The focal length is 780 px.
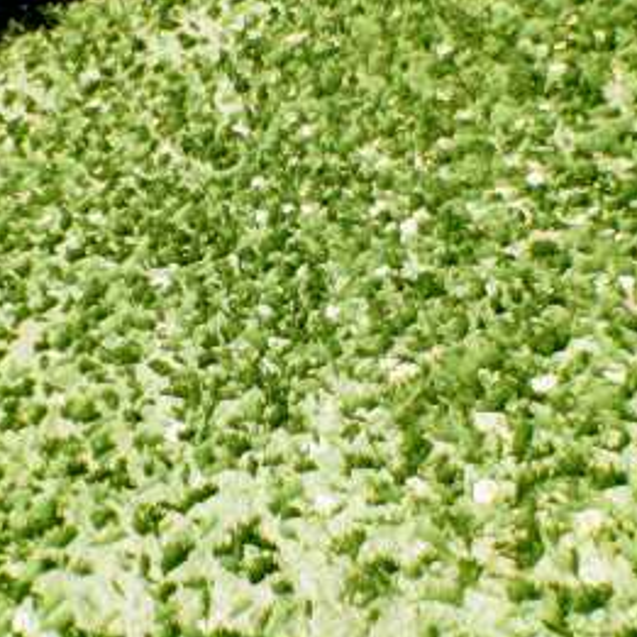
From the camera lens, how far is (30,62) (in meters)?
5.88

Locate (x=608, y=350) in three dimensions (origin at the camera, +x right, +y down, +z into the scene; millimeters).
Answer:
(913, 92, 2573)

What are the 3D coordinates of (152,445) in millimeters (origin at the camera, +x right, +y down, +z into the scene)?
(-622, 462, 2883)

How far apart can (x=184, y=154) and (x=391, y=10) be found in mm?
1573

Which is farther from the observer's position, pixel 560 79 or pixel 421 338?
pixel 560 79

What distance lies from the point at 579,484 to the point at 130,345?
1848 mm

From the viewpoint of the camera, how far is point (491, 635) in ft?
6.83

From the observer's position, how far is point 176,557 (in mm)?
2376

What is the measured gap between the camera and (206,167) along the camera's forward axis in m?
4.08

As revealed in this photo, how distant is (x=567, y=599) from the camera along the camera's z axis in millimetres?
2013

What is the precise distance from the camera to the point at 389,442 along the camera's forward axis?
2.64 meters

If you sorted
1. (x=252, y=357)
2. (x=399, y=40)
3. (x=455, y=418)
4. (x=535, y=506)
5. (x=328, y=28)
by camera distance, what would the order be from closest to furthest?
(x=535, y=506)
(x=455, y=418)
(x=252, y=357)
(x=399, y=40)
(x=328, y=28)

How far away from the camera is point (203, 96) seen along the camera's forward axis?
4813 mm

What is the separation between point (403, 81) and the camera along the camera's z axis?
405cm

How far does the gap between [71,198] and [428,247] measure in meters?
2.21

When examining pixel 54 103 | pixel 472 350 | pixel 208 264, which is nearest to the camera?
pixel 472 350

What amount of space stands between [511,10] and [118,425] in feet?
10.2

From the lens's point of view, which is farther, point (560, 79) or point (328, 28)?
point (328, 28)

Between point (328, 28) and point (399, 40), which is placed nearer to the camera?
point (399, 40)

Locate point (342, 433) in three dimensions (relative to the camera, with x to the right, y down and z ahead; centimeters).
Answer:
(7, 38, 269)

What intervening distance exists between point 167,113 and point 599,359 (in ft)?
10.4

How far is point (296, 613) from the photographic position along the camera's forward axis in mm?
2270

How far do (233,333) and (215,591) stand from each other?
43.7 inches
